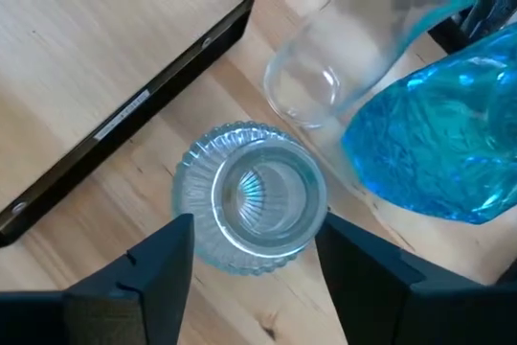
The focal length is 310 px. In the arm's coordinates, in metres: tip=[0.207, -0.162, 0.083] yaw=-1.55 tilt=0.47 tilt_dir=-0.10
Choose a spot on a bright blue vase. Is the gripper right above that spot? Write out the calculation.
Bright blue vase: at (436, 144)
Spot straight below the gripper: (256, 225)
Error right in the picture: about 0.076 m
Error up in the picture: about 0.031 m
Picture right, in the arm's axes = (cos(yaw), sin(yaw)) = (cos(-1.55), sin(-1.55)) = (0.021, -1.000)
Picture up, in the arm's axes = (-sin(yaw), cos(yaw)) = (1.000, 0.021)
Move = error right * picture right + error up * picture up = 0.076 * (0.021, -1.000) + 0.031 * (1.000, 0.021) = (0.033, -0.075) m
New position = tip + move = (0.207, -0.162) + (0.033, -0.075) = (0.240, -0.237) m
Distance to move = sqrt(0.033^2 + (-0.075)^2) = 0.082 m
Lined up (within 0.02 m)? 0.082 >= 0.02, so no
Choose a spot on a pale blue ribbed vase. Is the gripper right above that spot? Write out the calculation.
Pale blue ribbed vase: at (250, 195)
Spot straight below the gripper: (256, 225)
Error right in the picture: about -0.003 m
Error up in the picture: about 0.010 m
Picture right, in the arm's axes = (cos(yaw), sin(yaw)) = (cos(-1.55), sin(-1.55)) = (0.021, -1.000)
Picture up, in the arm's axes = (-sin(yaw), cos(yaw)) = (1.000, 0.021)
Move = error right * picture right + error up * picture up = -0.003 * (0.021, -1.000) + 0.010 * (1.000, 0.021) = (0.010, 0.003) m
New position = tip + move = (0.207, -0.162) + (0.010, 0.003) = (0.217, -0.159) m
Distance to move = sqrt(0.010^2 + 0.003^2) = 0.010 m
Lined up (within 0.02 m)? 0.010 < 0.02, so yes
